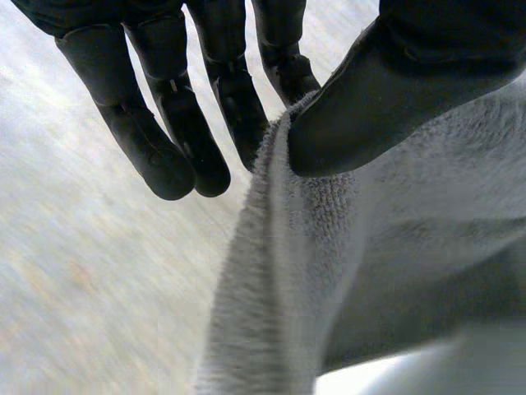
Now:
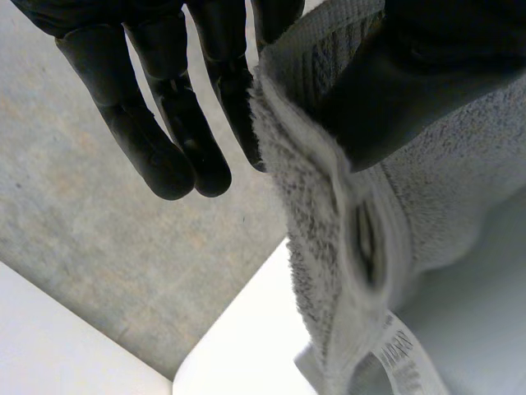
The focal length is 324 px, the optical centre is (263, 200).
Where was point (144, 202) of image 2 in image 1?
[91, 364]
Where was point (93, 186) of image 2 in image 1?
[32, 339]
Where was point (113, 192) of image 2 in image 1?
[55, 349]
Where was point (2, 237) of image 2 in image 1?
out of view
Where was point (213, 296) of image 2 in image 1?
out of view
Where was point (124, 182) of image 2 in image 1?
[73, 335]
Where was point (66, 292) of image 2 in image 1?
out of view
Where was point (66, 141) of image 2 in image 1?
[16, 282]
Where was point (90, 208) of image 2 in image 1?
[20, 369]
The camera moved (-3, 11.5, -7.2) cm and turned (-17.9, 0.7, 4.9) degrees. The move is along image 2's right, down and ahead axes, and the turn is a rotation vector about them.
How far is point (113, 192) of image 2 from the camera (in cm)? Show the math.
Match in image 1: (55, 349)
Lens distortion: small
Without the rotation = (55, 349) rotated by (17.9, -0.7, -4.9) degrees = (77, 255)
Parallax in y = 255 − 192 = 63 px
Pixels from centre = 255 − 200 = 55 px
Depth = (focal length × move down − pixels from centre × move ahead) / parallax = (324 × 11.5 − 55 × (-7.2)) / 63 = (3726 − (-396)) / 63 = 4122 / 63 = 65.4 cm
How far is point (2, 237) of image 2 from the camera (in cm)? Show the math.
Match in image 1: out of view, so can't triangulate
Depth by eye ≈ 59.5 cm
